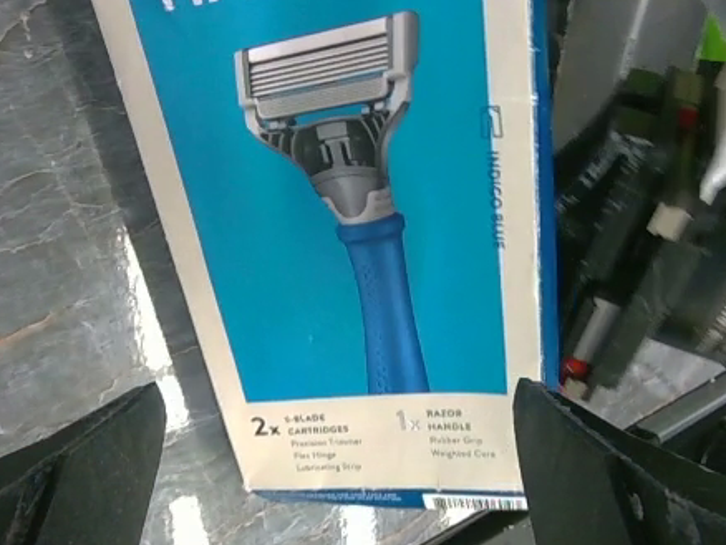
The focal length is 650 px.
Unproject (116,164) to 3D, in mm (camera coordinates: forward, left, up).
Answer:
(209, 79, 35)

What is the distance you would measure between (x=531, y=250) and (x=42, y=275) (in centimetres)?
15.1

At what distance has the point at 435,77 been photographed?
175 mm

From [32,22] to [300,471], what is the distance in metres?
0.166

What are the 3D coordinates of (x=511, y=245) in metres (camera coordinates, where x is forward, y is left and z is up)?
(0.190, -0.043, 0.007)

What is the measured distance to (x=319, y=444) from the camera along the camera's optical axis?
22.5 cm

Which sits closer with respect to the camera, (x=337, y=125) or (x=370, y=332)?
(x=337, y=125)

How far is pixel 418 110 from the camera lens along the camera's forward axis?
0.179m

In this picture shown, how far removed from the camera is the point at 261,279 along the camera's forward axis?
0.678 feet

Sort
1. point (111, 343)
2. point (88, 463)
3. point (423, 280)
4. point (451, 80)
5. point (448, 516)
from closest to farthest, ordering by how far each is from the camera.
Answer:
point (88, 463) < point (451, 80) < point (423, 280) < point (111, 343) < point (448, 516)

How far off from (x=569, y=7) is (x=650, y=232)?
100mm

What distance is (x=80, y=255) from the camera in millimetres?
208

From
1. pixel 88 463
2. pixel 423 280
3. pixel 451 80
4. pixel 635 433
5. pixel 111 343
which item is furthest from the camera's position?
pixel 635 433

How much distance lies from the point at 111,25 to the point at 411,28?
8.4 cm

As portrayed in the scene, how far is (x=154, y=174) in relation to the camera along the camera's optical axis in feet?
0.650

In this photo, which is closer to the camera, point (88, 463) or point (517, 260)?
point (88, 463)

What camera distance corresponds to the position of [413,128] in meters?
0.181

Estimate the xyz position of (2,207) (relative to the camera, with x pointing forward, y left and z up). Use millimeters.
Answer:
(191, 108, 19)

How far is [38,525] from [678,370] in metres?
0.502

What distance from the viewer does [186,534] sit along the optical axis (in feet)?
0.856

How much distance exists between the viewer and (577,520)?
10.6 centimetres

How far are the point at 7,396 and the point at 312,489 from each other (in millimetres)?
109

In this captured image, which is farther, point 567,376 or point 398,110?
point 567,376
